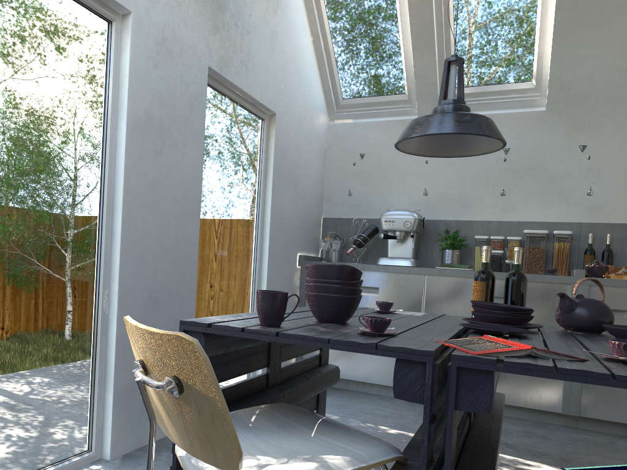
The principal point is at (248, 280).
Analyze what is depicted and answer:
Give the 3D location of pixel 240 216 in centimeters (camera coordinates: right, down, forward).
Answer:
(-4, -45, 376)

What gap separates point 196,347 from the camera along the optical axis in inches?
45.8

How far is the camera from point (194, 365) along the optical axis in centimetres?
119

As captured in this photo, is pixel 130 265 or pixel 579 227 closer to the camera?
pixel 130 265

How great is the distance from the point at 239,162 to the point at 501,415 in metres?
2.30

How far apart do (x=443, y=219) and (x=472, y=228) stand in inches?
9.6

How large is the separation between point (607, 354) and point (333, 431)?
76cm

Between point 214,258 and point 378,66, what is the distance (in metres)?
2.48

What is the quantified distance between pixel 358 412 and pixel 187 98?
93.0 inches

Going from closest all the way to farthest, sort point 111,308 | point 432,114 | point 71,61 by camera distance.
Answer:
point 432,114 < point 71,61 < point 111,308

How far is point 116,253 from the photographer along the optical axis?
100 inches

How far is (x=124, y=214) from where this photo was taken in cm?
255

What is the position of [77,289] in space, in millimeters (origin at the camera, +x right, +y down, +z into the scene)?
(-772, 41, 2433)

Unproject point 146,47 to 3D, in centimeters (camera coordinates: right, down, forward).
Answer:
(-48, -114, 262)

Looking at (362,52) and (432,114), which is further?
(362,52)

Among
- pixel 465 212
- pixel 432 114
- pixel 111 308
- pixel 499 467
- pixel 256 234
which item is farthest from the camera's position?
pixel 465 212

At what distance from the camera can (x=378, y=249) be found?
4.81m

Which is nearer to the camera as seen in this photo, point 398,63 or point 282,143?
point 282,143

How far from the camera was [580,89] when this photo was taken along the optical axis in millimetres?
4026

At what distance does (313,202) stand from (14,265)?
3.16 meters

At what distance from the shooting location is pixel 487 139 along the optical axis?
2240 millimetres

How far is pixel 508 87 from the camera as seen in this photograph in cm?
435

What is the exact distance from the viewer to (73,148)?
2.36 meters
